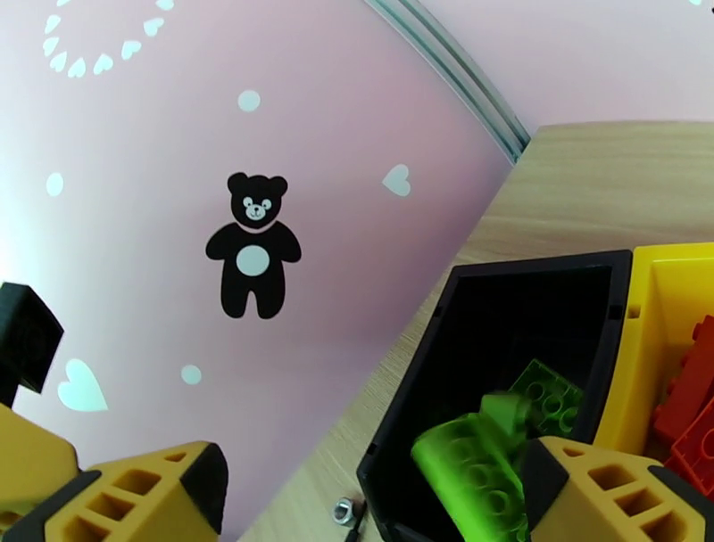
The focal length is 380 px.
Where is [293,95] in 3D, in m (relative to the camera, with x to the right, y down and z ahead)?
(-0.076, -0.187, 0.341)

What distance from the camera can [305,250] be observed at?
0.379 meters

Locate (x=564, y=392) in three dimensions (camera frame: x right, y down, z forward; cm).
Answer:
(11.0, 6.3, 18.3)

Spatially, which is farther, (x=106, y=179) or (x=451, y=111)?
(x=451, y=111)

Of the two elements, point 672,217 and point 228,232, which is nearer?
point 672,217

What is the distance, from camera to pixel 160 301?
0.329 metres

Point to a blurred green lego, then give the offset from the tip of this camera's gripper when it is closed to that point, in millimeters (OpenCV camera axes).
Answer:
(469, 463), offset (43, 34, 61)

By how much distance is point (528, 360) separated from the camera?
240 mm

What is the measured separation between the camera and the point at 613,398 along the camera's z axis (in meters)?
0.112

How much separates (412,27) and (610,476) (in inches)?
17.29

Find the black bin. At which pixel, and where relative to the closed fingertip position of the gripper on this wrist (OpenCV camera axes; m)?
[536,294], offset (0.094, -0.041, 0.110)

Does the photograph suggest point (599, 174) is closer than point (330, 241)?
Yes

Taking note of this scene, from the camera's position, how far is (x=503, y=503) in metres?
0.133

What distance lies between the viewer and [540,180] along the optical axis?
0.344 m

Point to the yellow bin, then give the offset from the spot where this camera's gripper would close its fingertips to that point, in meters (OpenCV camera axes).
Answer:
(665,294), offset (0.138, -0.042, 0.043)

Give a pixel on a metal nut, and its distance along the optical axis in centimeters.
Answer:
(342,511), 26.7 centimeters

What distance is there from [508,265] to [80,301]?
15.12 inches

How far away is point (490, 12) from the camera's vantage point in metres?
0.292

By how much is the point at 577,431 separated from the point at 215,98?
381 mm

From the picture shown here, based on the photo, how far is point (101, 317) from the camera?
0.305 m

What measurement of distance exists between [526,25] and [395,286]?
0.324m
